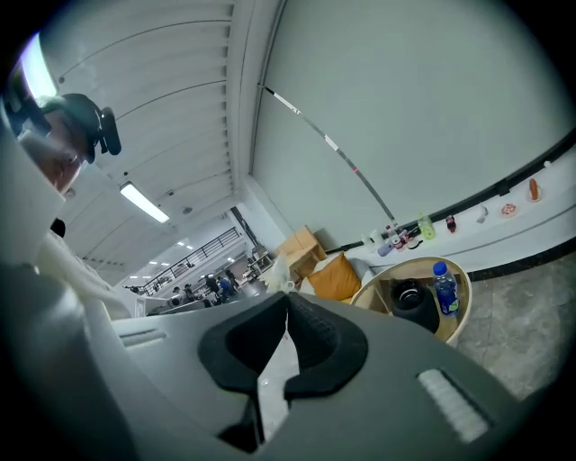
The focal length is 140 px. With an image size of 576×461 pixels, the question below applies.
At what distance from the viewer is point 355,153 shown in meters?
0.951

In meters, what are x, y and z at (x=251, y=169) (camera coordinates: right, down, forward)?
(-0.752, -1.170, 2.713)

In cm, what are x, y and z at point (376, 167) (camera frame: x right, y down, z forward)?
(68.0, -43.4, 88.2)

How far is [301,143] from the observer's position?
1337 millimetres

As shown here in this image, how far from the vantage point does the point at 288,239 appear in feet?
7.886

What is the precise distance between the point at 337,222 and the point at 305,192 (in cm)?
57.5

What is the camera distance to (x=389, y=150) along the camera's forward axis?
2.423 ft

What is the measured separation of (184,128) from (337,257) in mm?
2433

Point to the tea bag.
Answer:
(275, 269)

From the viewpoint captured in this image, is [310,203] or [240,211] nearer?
[310,203]

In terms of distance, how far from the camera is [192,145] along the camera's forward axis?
1636mm

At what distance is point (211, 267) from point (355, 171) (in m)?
4.357

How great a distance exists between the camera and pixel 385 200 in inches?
37.64

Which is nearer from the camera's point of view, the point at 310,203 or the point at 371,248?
the point at 371,248

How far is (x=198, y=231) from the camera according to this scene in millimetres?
3736

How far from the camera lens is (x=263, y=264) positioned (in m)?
3.606

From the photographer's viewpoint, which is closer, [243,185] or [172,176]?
[172,176]

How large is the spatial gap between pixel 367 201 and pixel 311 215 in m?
0.890

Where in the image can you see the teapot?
(413, 302)
